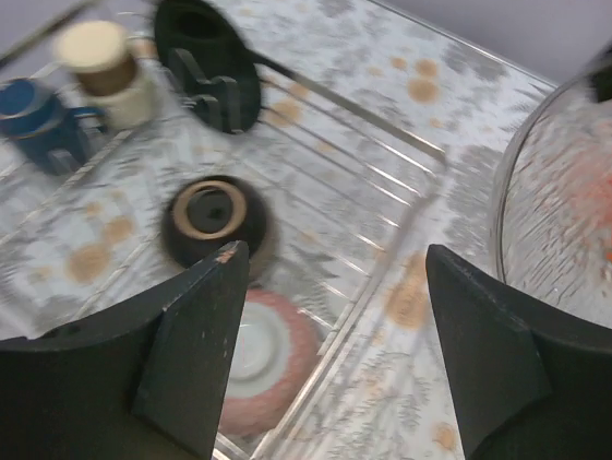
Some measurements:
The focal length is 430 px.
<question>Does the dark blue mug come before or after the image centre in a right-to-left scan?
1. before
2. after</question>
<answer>2. after</answer>
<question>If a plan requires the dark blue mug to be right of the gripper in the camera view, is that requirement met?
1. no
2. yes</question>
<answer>1. no</answer>
